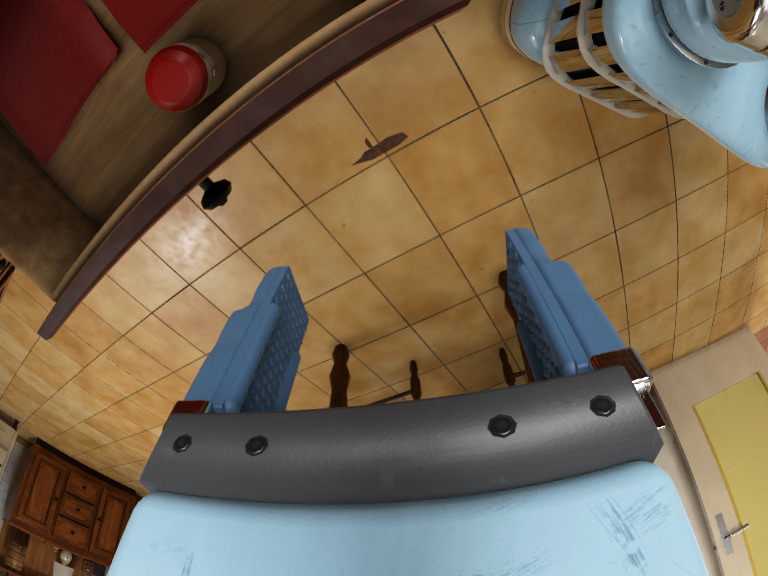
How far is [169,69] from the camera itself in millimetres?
250

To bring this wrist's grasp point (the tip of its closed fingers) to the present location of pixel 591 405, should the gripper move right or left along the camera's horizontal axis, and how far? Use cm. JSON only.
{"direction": "right", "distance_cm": 2.8}

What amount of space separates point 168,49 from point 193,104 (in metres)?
0.056

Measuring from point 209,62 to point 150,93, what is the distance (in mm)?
59

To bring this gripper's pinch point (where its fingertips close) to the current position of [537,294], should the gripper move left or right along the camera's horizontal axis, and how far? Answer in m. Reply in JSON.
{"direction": "right", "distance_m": 0.036}

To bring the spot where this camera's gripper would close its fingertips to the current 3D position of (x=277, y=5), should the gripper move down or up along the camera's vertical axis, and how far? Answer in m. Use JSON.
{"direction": "up", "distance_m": 0.248}

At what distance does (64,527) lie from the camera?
7.057 ft

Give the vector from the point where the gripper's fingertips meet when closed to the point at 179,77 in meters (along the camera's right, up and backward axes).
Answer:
(-0.176, 0.170, -0.103)

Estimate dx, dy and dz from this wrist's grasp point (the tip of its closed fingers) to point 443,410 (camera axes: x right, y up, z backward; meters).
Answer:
(0.004, -0.025, 0.090)

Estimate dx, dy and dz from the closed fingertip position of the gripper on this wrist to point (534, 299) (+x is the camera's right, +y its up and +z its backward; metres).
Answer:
(0.035, -0.007, 0.051)

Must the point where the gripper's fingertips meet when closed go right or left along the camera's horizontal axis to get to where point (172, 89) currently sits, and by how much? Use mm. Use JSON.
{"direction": "left", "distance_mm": 185}

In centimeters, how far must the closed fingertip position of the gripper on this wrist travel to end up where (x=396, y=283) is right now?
111.4

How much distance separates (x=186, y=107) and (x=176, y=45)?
57 mm

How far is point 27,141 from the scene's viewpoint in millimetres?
313

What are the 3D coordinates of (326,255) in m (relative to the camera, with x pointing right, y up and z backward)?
(-0.177, 0.100, -1.179)

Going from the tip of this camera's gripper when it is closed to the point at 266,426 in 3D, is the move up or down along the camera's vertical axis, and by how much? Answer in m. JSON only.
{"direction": "down", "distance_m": 0.030}

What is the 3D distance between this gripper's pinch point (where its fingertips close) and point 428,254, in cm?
105.0

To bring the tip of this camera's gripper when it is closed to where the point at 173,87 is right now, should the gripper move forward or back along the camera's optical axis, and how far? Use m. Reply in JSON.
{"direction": "forward", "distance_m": 0.108}

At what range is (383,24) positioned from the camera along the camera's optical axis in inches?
6.46

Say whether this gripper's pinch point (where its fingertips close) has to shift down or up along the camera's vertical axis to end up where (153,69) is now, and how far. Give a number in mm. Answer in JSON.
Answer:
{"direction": "up", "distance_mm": 179}
